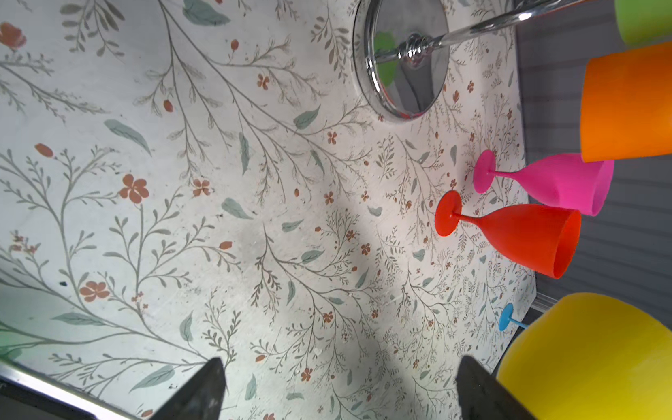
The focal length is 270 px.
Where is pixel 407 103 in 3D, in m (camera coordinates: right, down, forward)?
(0.087, -0.120, 0.329)

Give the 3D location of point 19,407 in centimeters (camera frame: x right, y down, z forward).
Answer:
(-22.0, 12.8, 18.9)

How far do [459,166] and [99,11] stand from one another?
0.454 metres

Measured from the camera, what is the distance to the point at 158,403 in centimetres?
24.9

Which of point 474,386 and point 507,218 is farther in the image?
point 507,218

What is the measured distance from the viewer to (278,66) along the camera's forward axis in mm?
254

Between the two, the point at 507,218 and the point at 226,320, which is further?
the point at 507,218

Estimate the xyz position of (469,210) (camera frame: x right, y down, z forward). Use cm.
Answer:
(24.8, 0.1, 50.3)

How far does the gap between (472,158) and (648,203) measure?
1.239 ft

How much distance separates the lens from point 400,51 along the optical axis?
1.006 ft

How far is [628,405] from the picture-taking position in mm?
143

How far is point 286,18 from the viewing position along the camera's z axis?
25.0cm

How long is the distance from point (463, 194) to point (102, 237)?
487 mm

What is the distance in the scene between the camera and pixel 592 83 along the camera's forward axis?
0.225 metres

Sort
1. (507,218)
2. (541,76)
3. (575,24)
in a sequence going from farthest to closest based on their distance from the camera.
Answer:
1. (541,76)
2. (575,24)
3. (507,218)

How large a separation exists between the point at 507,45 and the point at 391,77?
0.997 feet

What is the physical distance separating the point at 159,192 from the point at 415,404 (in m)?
0.573

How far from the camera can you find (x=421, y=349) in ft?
1.650

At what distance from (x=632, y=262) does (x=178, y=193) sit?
2.951 feet

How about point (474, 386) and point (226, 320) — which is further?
point (226, 320)

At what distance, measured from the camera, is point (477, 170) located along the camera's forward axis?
1.600 ft

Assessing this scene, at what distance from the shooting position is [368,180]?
0.344 meters

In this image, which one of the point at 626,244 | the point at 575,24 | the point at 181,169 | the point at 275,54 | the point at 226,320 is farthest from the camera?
the point at 626,244
